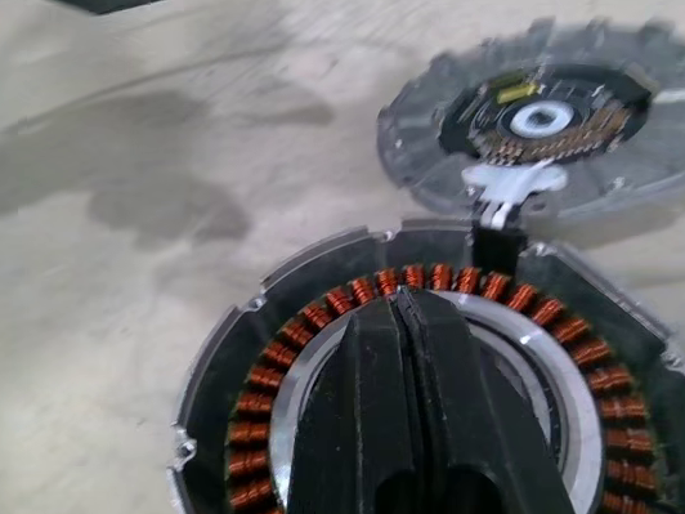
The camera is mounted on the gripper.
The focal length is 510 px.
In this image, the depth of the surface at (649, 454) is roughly 0.089 m.
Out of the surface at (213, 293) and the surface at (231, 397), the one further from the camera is the surface at (213, 293).
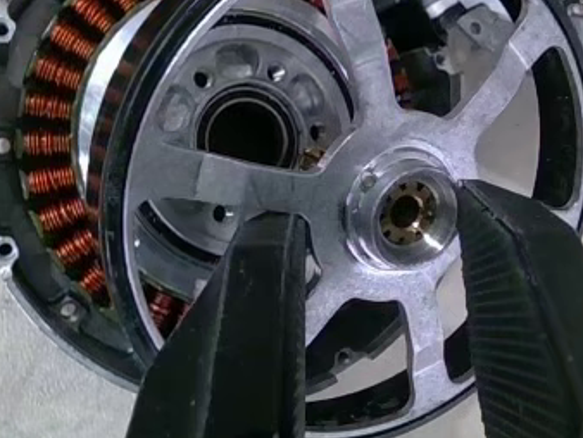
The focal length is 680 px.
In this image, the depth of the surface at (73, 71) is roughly 0.121 m.
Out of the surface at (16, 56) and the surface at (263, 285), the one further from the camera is the surface at (16, 56).
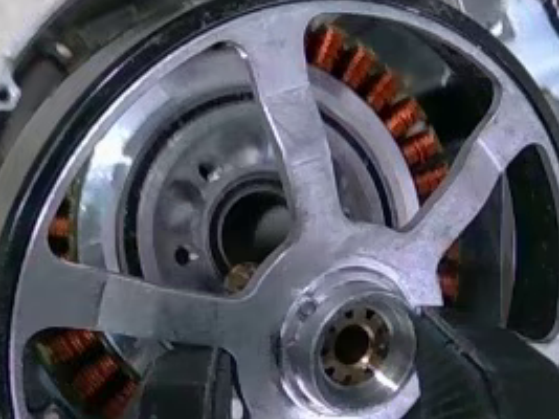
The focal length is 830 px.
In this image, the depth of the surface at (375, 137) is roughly 0.117 m.
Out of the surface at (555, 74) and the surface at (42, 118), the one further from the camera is the surface at (555, 74).
